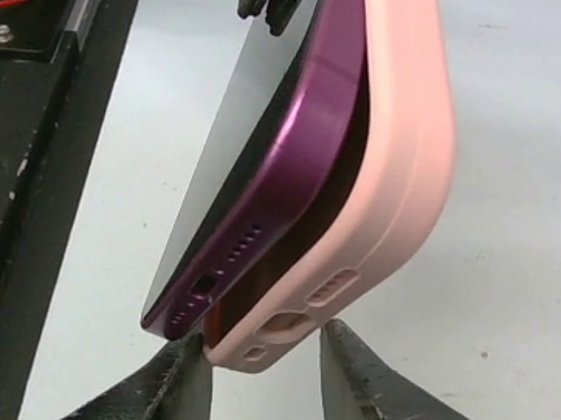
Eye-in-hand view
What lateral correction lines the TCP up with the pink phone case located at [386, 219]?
Right 1.5 cm
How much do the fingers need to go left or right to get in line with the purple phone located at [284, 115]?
Right 0.3 cm
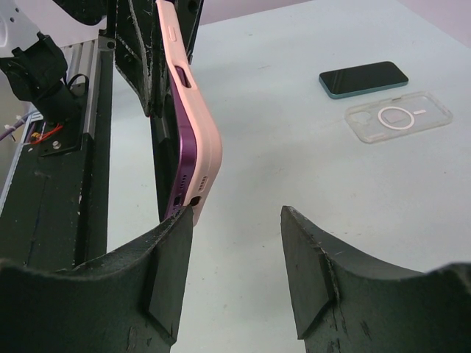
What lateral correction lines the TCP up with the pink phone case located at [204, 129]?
Left 1.4 cm
